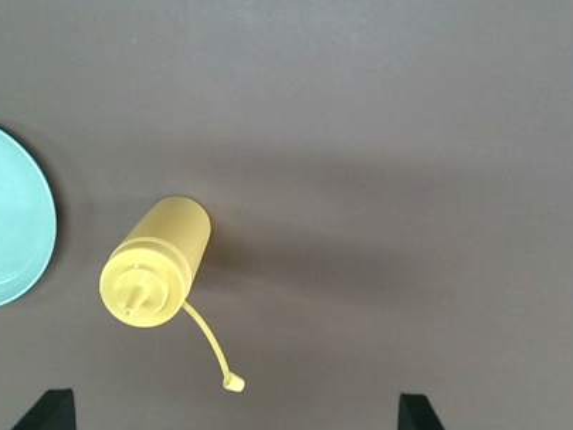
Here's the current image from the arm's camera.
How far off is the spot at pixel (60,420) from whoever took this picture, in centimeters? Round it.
roughly 14 cm

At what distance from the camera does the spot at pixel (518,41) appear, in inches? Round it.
roughly 20 in

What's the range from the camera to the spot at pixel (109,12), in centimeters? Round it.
roughly 50 cm

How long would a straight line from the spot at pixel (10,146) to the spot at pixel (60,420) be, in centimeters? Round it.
roughly 45 cm

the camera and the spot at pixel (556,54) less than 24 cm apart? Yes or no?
no

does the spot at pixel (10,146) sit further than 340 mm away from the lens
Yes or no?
yes

